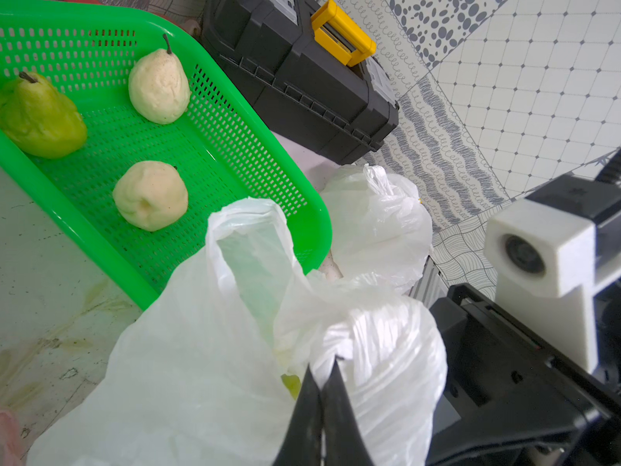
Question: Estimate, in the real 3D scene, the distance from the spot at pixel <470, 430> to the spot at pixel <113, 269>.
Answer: 25.0 centimetres

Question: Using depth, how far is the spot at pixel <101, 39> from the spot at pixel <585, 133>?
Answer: 83.0 centimetres

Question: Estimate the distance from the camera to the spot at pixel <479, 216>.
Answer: 68.2 centimetres

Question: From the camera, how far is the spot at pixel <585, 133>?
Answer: 50.3 centimetres

